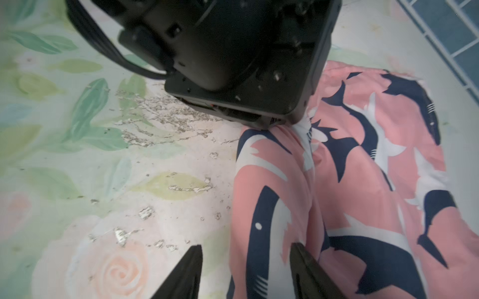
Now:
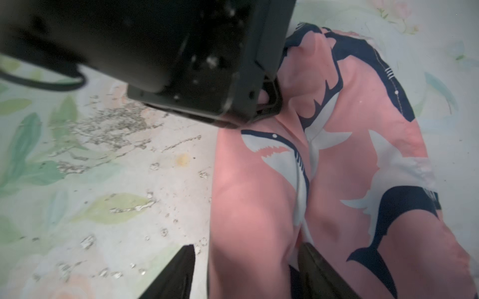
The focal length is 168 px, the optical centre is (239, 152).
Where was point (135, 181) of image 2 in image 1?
[195, 165]
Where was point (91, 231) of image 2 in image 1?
[150, 203]
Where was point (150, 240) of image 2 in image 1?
[205, 221]
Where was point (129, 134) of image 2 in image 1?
[193, 121]
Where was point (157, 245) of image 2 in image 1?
[211, 227]
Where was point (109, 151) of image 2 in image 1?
[173, 132]
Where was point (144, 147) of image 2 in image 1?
[206, 136]
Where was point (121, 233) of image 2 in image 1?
[178, 210]
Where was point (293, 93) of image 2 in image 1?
moved
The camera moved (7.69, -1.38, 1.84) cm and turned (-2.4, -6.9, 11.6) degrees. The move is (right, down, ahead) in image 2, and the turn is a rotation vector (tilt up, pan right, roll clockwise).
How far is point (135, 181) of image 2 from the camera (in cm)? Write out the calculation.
Match in image 1: (195, 165)
Lens distortion: small
Without the rotation = (195, 165) rotated by (2.4, 6.9, -11.6) degrees = (219, 164)
Disparity in x = 219 - 135 = 84 px
Pixels from centre = 219 - 239 = -20 px
Depth = (focal length * move right - pixels from centre * move ahead) / disparity = (168 * 7.69 - (-20) * 1.84) / 84 = (1291.92 - (-36.8)) / 84 = 1328.72 / 84 = 15.8 cm
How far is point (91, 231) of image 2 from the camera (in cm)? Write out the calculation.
Match in image 1: (150, 203)
Lens distortion: small, but non-square pixels can throw off triangulation
Estimated depth ~ 14.7 cm
